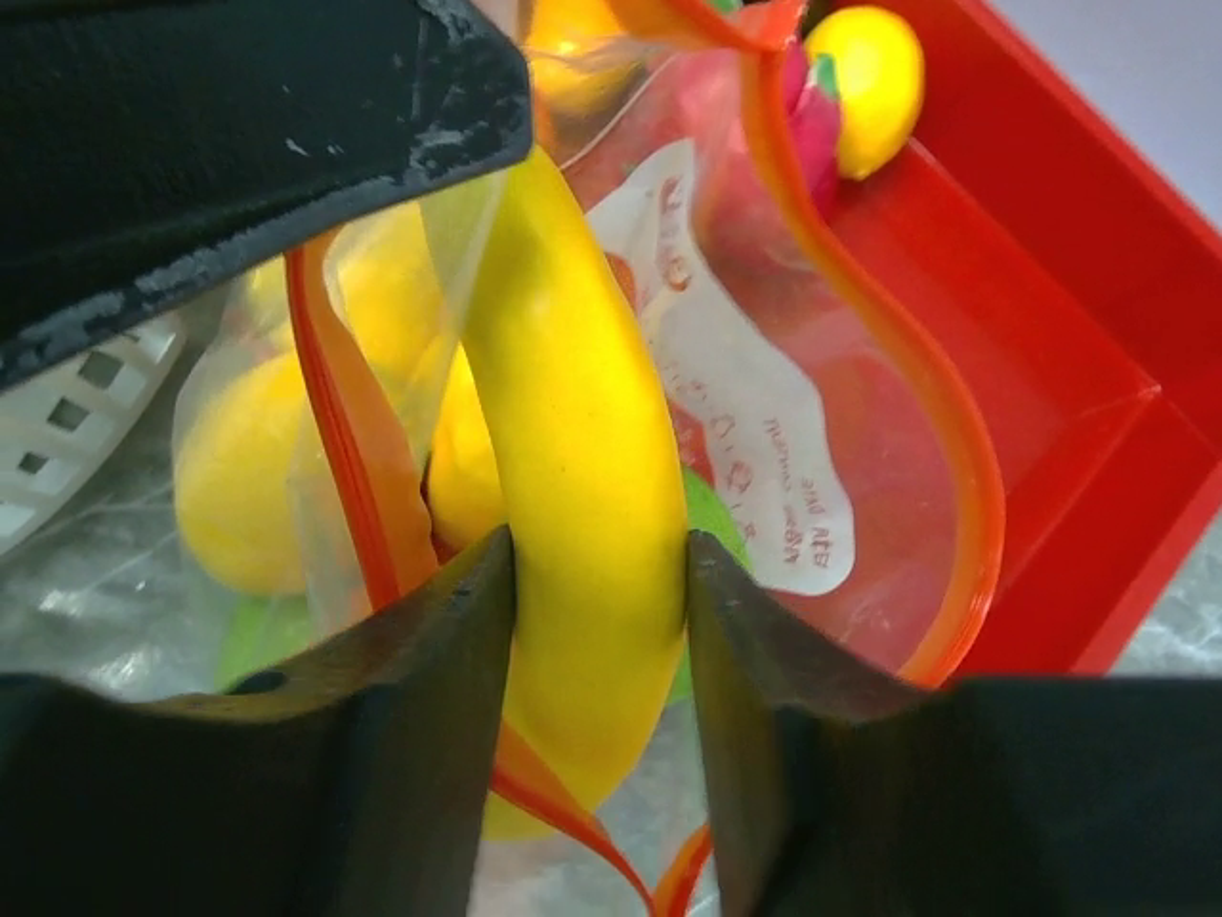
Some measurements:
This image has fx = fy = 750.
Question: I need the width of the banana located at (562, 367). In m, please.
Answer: 0.032

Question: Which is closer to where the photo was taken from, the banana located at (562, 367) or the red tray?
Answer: banana

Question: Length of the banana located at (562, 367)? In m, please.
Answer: 0.123

